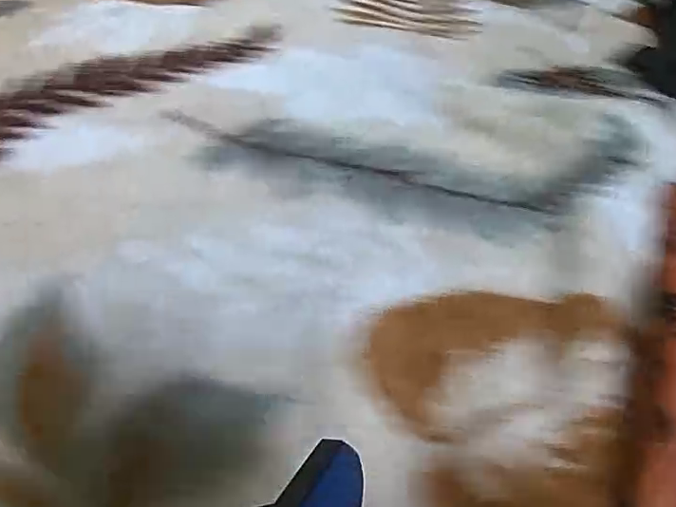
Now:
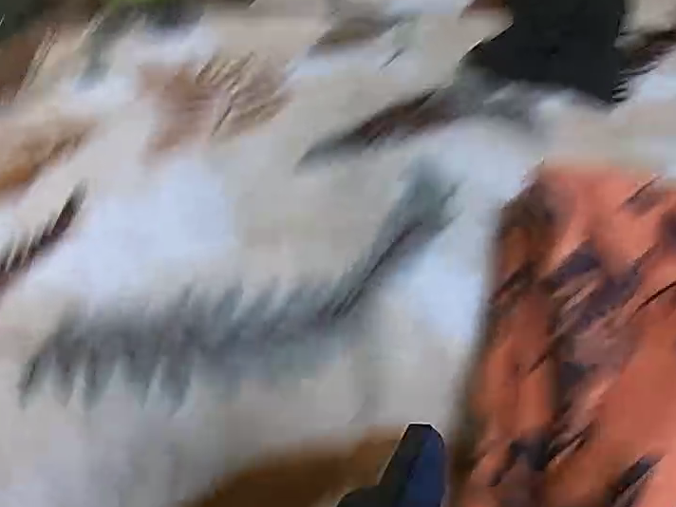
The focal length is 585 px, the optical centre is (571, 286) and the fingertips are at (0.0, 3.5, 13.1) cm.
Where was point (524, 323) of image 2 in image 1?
out of view
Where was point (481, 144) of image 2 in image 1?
[660, 124]
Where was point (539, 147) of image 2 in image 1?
out of view
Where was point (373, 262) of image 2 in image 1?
[578, 176]
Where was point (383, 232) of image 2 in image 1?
[588, 157]
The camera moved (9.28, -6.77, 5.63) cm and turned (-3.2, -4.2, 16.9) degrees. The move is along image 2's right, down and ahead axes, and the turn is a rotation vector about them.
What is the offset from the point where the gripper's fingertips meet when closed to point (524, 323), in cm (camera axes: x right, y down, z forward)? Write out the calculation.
Same point in image 1: out of view, so can't triangulate
Depth by eye ≈ 22.0 cm
Right of the camera = (x - centre x) * depth / focal length = (524 - 571) * 22.0 / 585 = -1.8 cm
Down from the camera = (y - centre y) * depth / focal length = (323 - 286) * 22.0 / 585 = 1.4 cm
Offset = (right, down, depth) - fingertips = (-1.8, 1.4, 22.0) - (0.0, 3.5, 13.1) = (-1.8, -2.1, 8.9) cm
Between the fingers? no
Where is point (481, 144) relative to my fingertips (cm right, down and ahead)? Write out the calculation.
Same point in image 1: (660, 124)
Lens distortion: small
Without the rotation = (660, 124) rotated by (3.2, 4.2, -16.9) degrees = (648, 61)
Shift in x = 648 - 481 = 167 px
Pixels from centre = 648 - 571 = 77 px
Depth = (focal length * move right - pixels from centre * move ahead) / shift = (585 * 9.28 - 77 * 5.63) / 167 = (5428.8 - 433.51) / 167 = 4995.29 / 167 = 29.9 cm
Right of the camera ≈ -4.7 cm
Down from the camera ≈ -7.5 cm
Offset = (right, down, depth) - fingertips = (-4.7, -7.5, 29.9) - (0.0, 3.5, 13.1) = (-4.7, -11.0, 16.8) cm
Between the fingers? no
